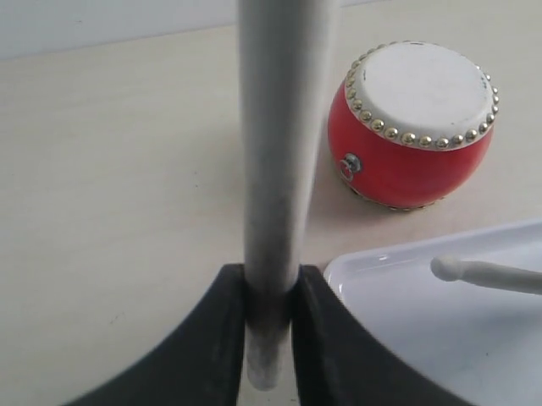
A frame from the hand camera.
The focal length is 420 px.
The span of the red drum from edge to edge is 5.3 in.
